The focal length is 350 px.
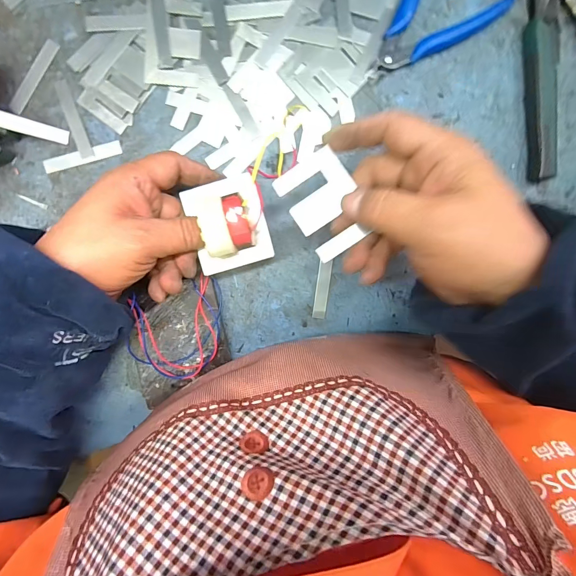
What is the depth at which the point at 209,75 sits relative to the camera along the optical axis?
284 mm

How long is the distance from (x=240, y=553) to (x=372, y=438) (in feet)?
0.273

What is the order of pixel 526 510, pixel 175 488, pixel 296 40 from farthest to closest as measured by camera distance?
pixel 296 40 > pixel 175 488 > pixel 526 510

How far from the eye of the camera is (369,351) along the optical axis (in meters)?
0.267

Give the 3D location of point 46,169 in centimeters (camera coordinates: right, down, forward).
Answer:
(-20.6, -10.1, 28.4)

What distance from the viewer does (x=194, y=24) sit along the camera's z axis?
0.280 meters

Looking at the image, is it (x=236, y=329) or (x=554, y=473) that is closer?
(x=554, y=473)

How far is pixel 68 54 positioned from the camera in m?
0.275

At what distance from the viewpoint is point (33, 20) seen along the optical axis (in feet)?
0.884

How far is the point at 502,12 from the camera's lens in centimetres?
29.2

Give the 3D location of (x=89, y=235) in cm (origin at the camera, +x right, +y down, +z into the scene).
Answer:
(-12.5, -3.3, 21.1)

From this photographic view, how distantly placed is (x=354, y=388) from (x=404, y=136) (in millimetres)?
154

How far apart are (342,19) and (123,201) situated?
23.3 cm

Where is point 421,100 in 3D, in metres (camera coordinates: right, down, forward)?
(0.113, -0.161, 0.305)

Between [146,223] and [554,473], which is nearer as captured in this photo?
[554,473]

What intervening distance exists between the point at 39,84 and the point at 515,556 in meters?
0.426

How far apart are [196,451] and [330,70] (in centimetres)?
30.4

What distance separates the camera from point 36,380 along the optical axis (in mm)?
208

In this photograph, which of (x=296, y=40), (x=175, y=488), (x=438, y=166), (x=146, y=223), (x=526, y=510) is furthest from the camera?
(x=296, y=40)

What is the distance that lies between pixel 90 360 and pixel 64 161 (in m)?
0.170

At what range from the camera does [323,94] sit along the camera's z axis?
0.294m

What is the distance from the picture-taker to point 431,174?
0.687 ft

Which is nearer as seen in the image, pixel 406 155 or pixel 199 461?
pixel 199 461
